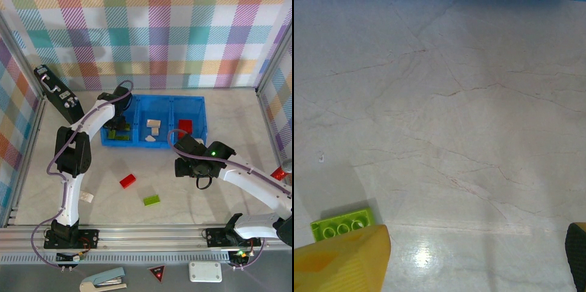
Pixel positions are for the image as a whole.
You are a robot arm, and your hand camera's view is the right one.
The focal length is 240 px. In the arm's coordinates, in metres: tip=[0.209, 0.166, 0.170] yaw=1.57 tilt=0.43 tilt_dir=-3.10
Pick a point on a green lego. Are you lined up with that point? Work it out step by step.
Green lego: pixel (341, 223)
Spot straight below the gripper: (480, 176)
Offset right in the image: about -0.148 m
Offset up in the image: about -0.048 m
Image right, in the arm's axes = (cos(yaw), sin(yaw)) = (cos(1.57), sin(1.57)) = (0.001, 1.000)
Image up, in the arm's axes = (-sin(yaw), cos(yaw)) = (-1.000, 0.001)
Move = offset right * image right + offset up * image up = -0.148 * (0.001, 1.000) + (-0.048) * (-1.000, 0.001) = (0.048, -0.148) m
Goal = tip + move = (0.209, 0.166) + (0.048, -0.148) = (0.257, 0.018) m
Distance to move = sqrt(0.048^2 + (-0.148)^2) = 0.156 m
Lined up (within 0.02 m)? 0.156 >= 0.02, so no
